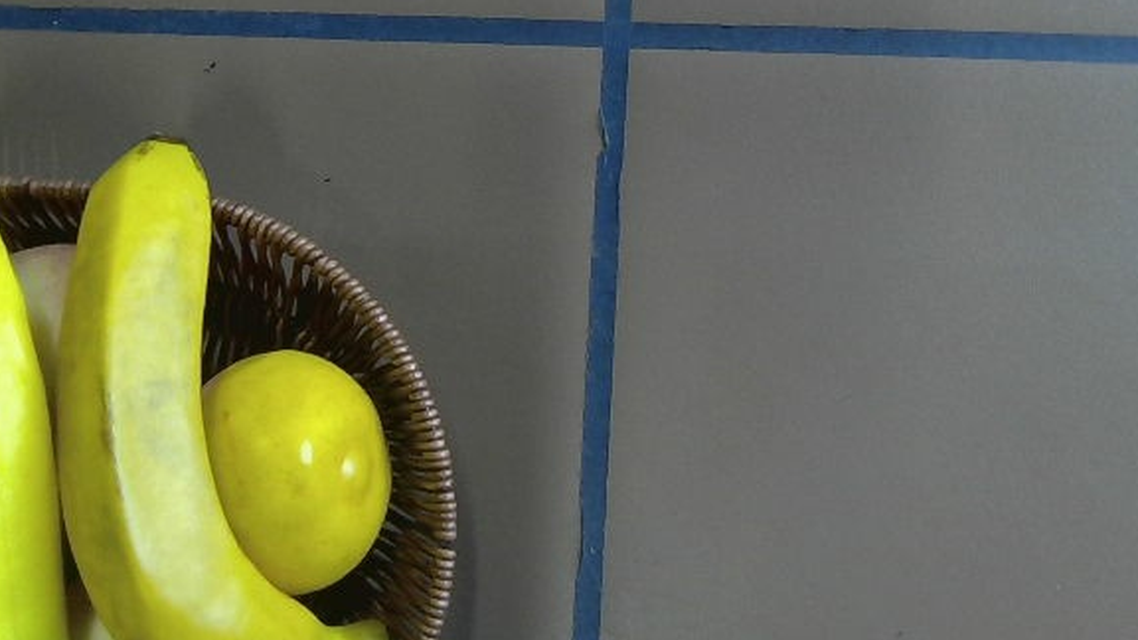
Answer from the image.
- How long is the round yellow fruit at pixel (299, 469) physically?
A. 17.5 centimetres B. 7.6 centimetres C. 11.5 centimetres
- B.
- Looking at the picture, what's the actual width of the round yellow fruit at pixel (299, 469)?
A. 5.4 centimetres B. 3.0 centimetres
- A.
